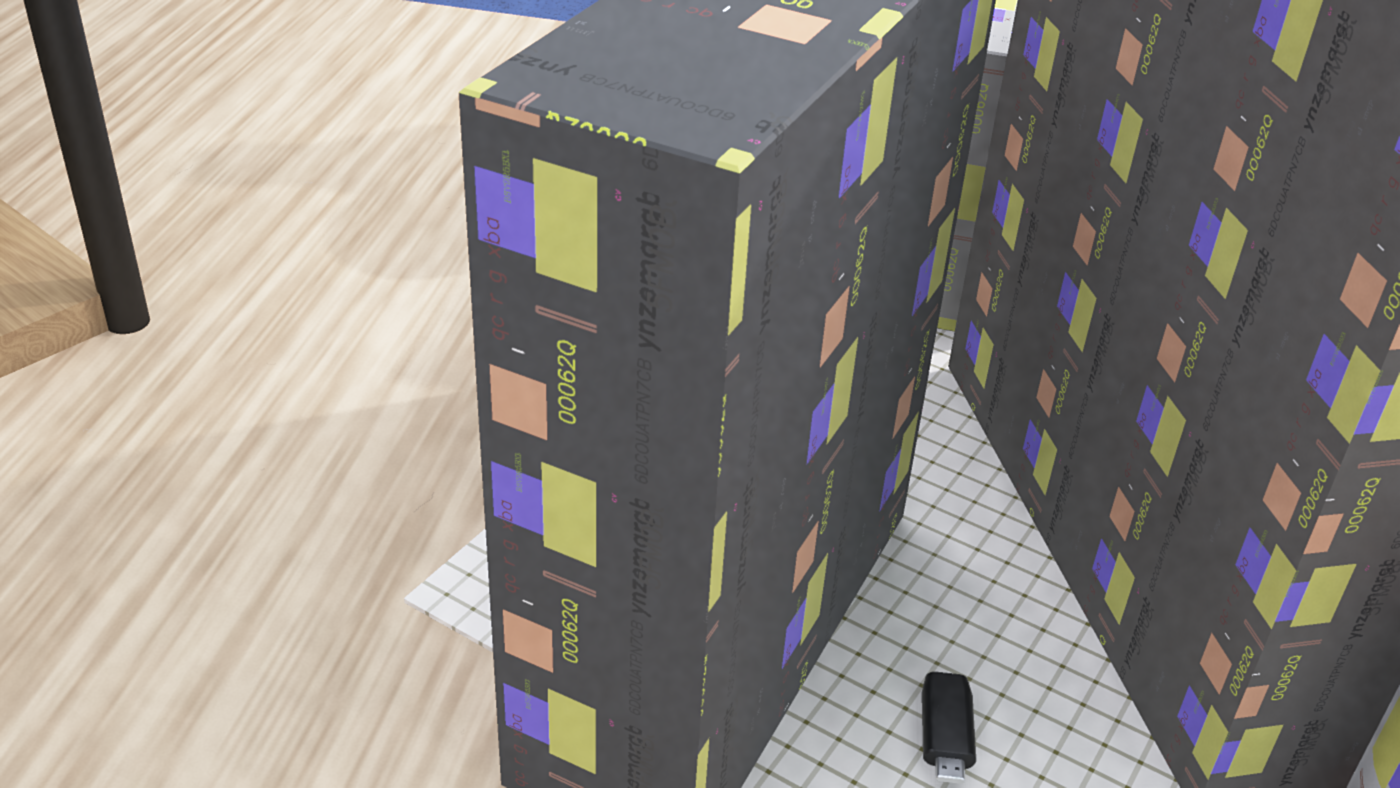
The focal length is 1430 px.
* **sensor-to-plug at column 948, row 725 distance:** 41.5 cm
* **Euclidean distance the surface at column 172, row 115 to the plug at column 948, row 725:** 50.5 cm
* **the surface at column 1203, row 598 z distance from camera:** 38.7 cm
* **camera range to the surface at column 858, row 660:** 44.3 cm
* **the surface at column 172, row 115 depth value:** 71.0 cm
